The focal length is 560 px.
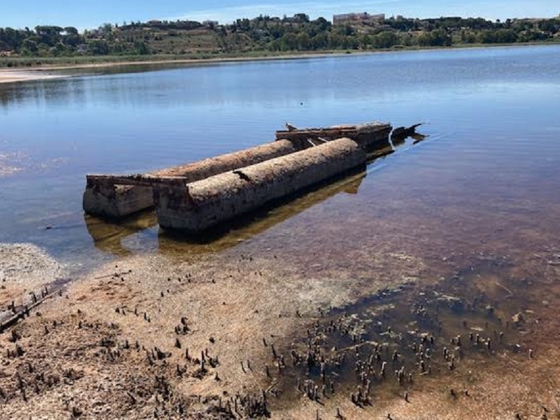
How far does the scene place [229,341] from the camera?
342 inches

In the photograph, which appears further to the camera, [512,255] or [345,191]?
[345,191]

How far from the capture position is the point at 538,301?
9.56m

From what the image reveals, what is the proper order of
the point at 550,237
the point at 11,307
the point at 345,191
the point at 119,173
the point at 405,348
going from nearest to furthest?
1. the point at 405,348
2. the point at 11,307
3. the point at 550,237
4. the point at 345,191
5. the point at 119,173

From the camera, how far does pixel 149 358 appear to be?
8096 millimetres

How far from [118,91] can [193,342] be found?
184ft

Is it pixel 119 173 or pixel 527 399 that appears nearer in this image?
pixel 527 399

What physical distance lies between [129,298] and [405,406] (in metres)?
5.59

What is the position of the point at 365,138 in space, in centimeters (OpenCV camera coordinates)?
(374, -311, 2436)

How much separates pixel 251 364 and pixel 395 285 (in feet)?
11.8

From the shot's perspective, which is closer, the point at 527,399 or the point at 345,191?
the point at 527,399

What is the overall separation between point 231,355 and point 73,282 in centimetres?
473

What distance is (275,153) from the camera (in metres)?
20.4

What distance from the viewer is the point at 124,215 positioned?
52.4ft

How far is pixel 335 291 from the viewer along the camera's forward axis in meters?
10.3

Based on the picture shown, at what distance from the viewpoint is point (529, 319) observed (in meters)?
8.99

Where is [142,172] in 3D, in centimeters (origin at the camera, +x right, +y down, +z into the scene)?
(-515, -139, 2078)

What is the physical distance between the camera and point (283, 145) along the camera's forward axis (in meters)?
21.2

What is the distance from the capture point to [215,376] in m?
7.74

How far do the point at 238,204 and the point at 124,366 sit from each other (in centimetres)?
754

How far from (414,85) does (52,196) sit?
41.0 meters

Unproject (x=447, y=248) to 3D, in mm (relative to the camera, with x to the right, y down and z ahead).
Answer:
(3639, 834, 12089)

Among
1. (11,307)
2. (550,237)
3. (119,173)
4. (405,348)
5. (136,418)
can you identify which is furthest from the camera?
(119,173)
